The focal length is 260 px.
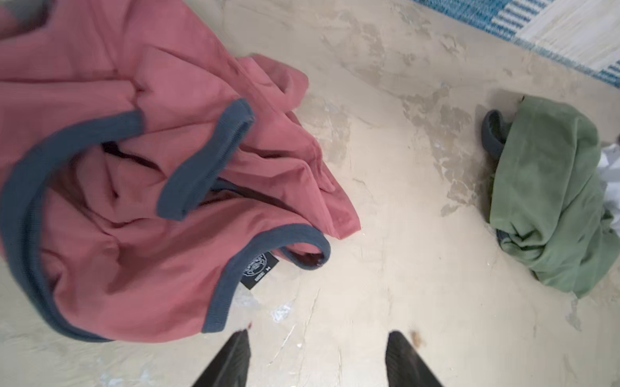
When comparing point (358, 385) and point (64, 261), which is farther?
point (358, 385)

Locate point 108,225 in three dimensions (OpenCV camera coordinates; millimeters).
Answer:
(-163, 25, 221)

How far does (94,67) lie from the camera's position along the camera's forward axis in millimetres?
201

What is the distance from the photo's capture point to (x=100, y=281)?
0.629 feet

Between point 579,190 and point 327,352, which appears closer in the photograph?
point 327,352

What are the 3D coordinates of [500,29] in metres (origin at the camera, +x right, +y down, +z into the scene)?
(0.372, -0.299, 0.506)

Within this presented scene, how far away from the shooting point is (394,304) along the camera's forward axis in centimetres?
29.7

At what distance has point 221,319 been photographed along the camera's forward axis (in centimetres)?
20.8

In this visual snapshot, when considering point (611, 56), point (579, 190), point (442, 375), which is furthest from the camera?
point (611, 56)

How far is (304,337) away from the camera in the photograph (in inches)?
10.33

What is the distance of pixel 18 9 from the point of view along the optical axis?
186mm

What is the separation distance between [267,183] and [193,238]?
7.8 cm

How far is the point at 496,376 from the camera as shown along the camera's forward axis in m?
0.311

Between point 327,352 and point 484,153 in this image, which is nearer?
point 327,352

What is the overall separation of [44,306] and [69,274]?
0.89 inches

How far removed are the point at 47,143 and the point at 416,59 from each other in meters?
0.439

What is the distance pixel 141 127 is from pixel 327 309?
0.743ft

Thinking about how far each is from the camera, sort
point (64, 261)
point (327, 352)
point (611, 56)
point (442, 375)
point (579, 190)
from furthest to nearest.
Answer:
point (611, 56) > point (579, 190) > point (442, 375) > point (327, 352) > point (64, 261)

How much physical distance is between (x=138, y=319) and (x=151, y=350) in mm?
57

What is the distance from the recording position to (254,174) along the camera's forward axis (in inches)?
8.70

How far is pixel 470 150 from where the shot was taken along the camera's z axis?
0.391m

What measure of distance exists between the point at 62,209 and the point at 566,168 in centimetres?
53.5

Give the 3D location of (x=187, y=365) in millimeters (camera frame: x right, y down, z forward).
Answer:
(-106, 140, 231)
